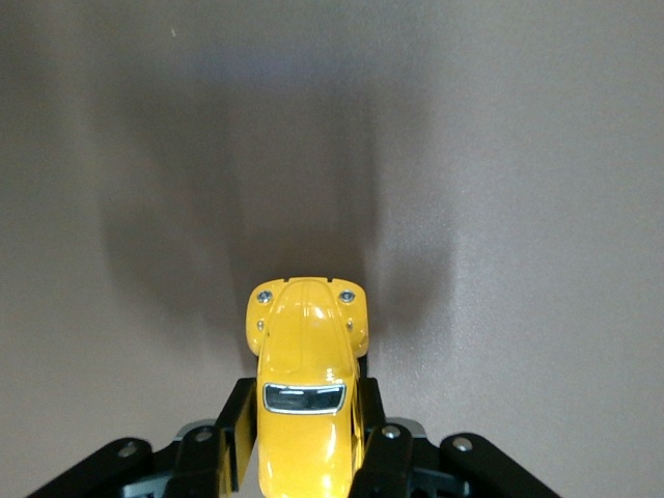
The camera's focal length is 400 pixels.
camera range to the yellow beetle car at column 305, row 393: 5.0 inches
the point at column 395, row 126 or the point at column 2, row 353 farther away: the point at column 2, row 353
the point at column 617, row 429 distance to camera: 6.5 inches
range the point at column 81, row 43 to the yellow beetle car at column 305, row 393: 5.9 inches
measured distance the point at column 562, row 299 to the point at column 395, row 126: 3.7 inches
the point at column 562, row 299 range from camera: 6.2 inches
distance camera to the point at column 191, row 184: 6.1 inches
